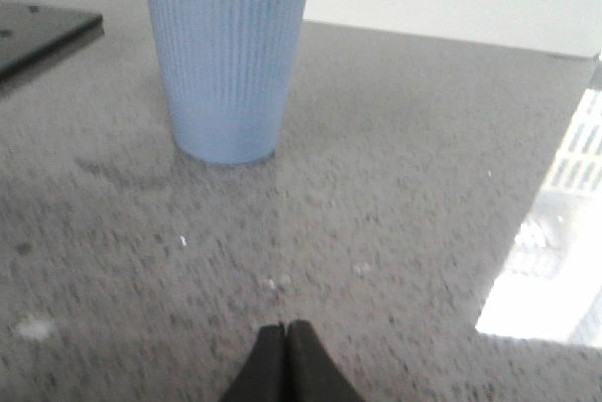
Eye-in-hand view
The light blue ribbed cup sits 14.4 centimeters from the gripper's fingertips.
